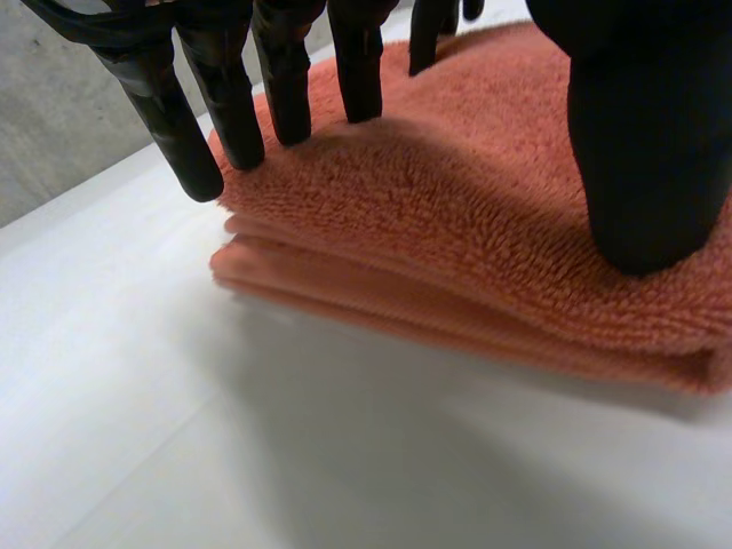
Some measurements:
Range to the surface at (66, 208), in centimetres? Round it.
Approximately 47 cm
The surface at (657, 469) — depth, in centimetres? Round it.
Approximately 12 cm
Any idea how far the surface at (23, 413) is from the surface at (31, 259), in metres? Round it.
Approximately 0.22 m
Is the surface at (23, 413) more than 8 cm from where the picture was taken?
Yep
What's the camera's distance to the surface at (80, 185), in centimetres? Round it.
Approximately 56 cm
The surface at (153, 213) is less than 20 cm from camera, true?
Nope
